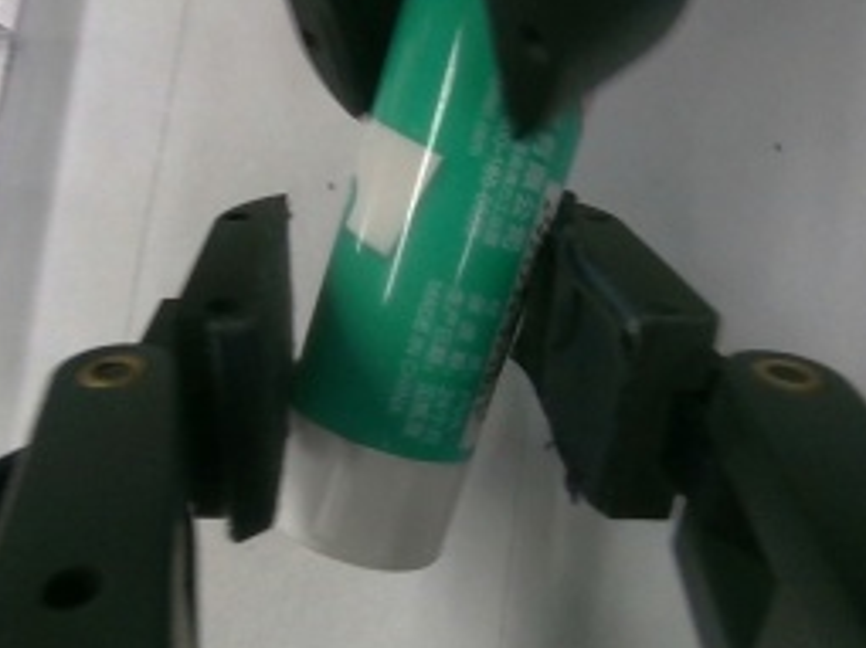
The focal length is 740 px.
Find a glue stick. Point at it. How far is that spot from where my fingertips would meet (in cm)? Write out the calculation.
Where the fingertips would meet: pixel (392, 297), depth ≈ 10.8 cm
Glue stick: pixel (456, 184), depth ≈ 7.6 cm
Ahead = object depth - fingertip depth = 7.6 - 10.8 = -3.2 cm
Right of the fingertips ≈ 0.5 cm
Down from the fingertips ≈ -1.0 cm
Straight-line distance = sqrt(ahead^2 + right^2 + down^2) = sqrt((-3.2)^2 + 0.5^2 + (-1.0)^2) = 3.4 cm
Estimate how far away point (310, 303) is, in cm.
14.6
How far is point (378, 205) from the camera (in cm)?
7.9
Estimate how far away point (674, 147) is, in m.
0.12
